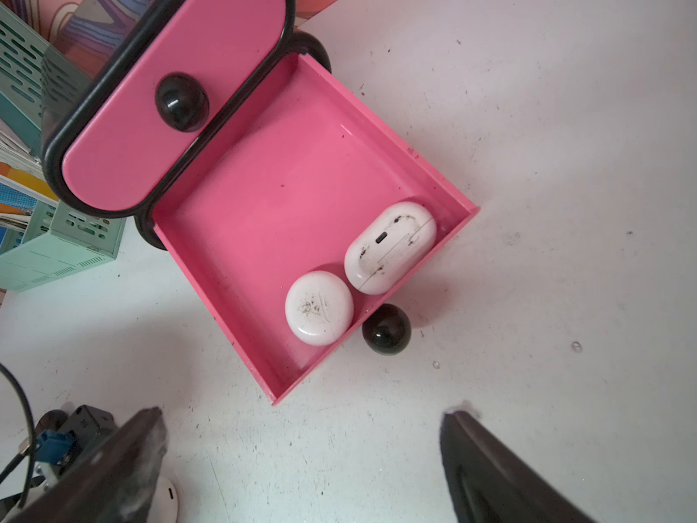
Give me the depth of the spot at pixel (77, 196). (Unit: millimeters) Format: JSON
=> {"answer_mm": 166}
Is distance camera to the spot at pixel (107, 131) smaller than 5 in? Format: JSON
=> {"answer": false}
